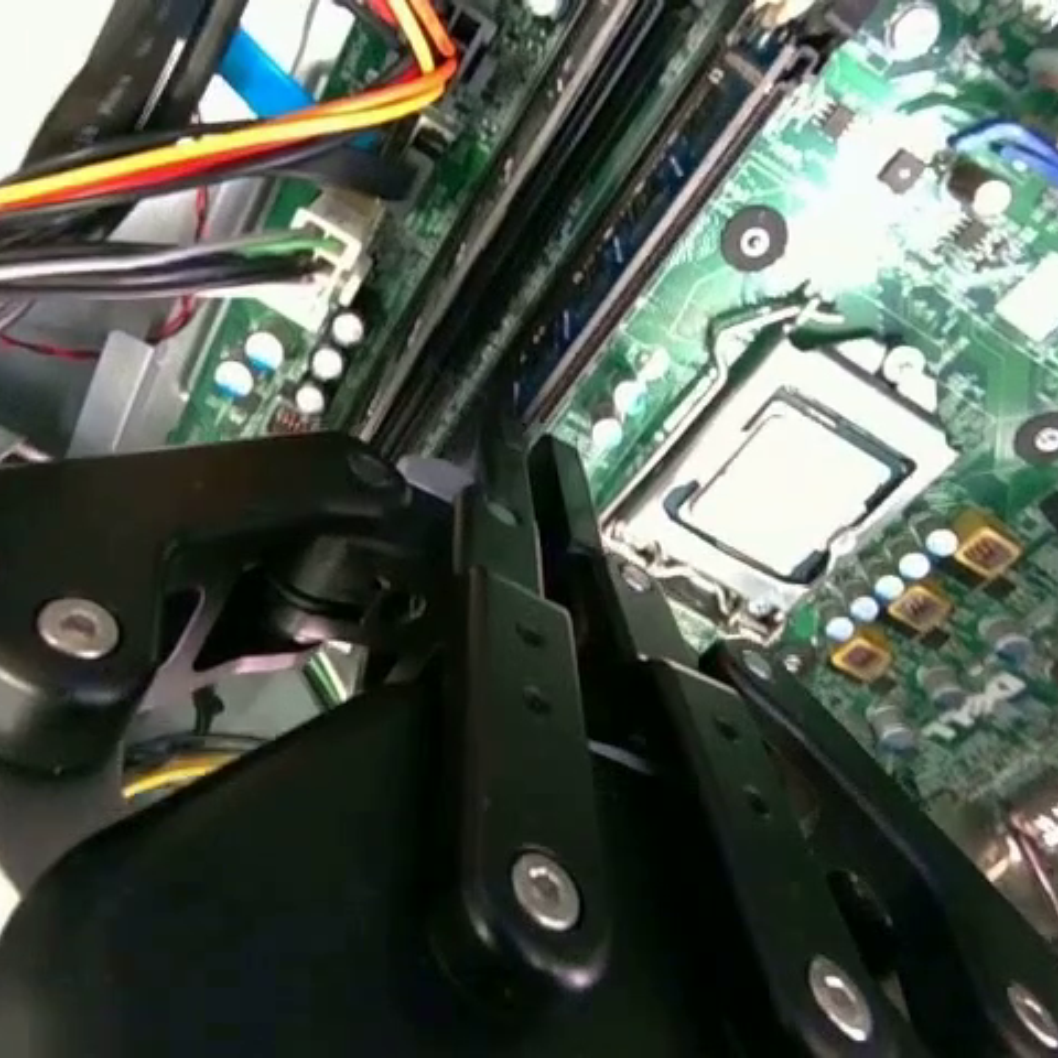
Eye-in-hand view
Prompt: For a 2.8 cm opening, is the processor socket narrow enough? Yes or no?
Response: no

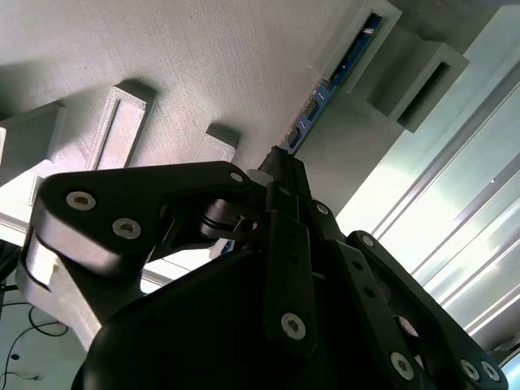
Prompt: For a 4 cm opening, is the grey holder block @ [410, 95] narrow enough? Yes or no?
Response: yes

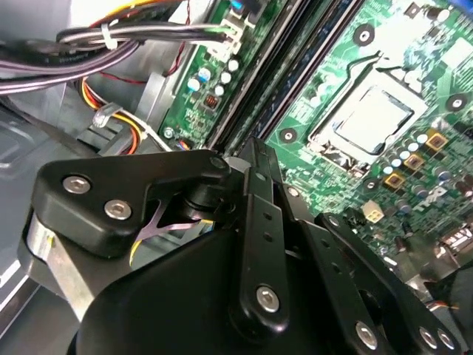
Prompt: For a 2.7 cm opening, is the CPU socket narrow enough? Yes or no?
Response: no

